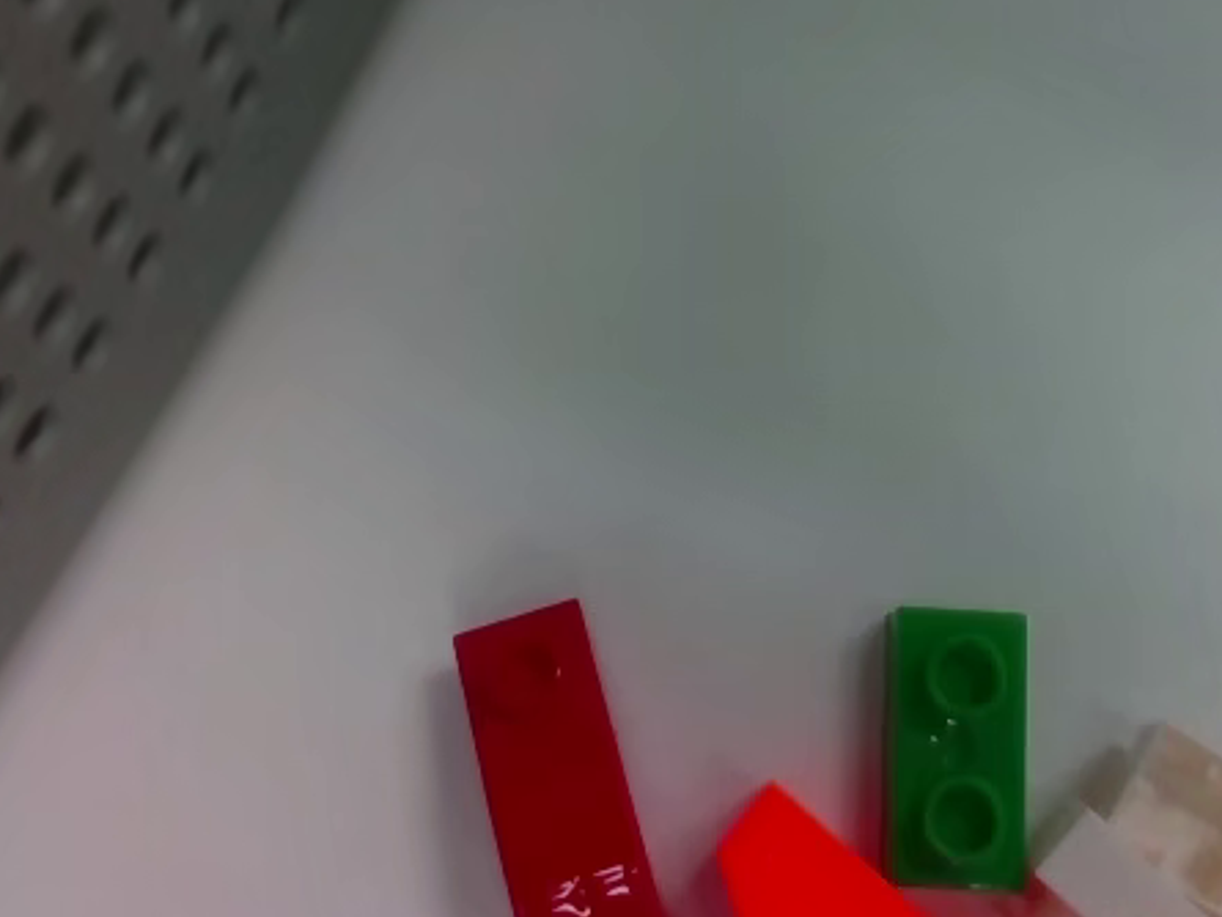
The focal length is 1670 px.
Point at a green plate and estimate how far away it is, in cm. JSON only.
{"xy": [959, 742], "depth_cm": 19.0}
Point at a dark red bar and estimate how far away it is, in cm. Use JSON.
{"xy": [567, 797], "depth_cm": 18.4}
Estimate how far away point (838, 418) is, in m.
0.209
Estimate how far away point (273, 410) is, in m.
0.205
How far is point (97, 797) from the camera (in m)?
0.193
